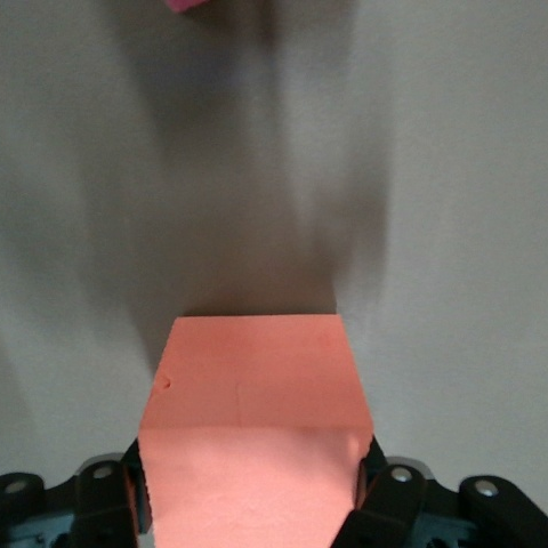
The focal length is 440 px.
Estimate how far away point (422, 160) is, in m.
0.15
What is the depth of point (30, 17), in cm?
12.3
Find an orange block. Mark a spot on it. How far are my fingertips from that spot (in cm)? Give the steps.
Where the fingertips would meet: at (260, 446), depth ≈ 16.4 cm
Orange block: at (257, 425), depth ≈ 11.3 cm
Forward = object depth - fingertip depth = 11.3 - 16.4 = -5.1 cm
Right of the fingertips ≈ 0.3 cm
Down from the fingertips ≈ -2.5 cm
Total distance = √(forward² + right² + down²) = √((-5.1)² + 0.3² + (-2.5)²) = 5.7 cm
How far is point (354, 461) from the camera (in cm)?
11.7
